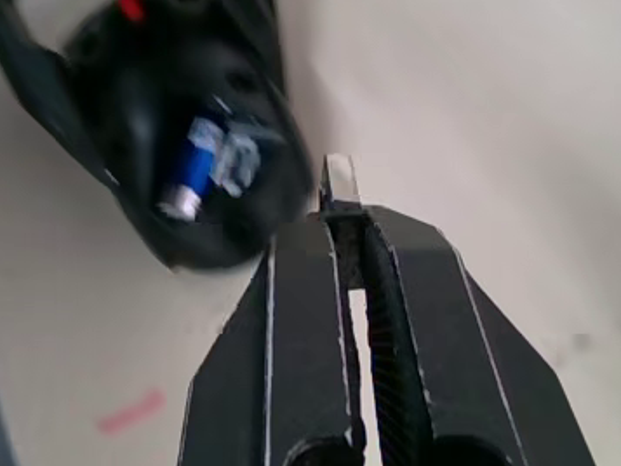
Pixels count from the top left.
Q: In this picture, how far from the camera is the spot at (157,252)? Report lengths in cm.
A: Around 20.9 centimetres.
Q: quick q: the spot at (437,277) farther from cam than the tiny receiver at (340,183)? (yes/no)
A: No.
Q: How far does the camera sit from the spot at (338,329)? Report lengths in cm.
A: Around 6.8 centimetres.
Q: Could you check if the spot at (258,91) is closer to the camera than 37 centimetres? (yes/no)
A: Yes.
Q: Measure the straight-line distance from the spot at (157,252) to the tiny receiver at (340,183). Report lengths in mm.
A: Around 116 millimetres.
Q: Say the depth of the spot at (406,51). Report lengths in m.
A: Around 0.225 metres.
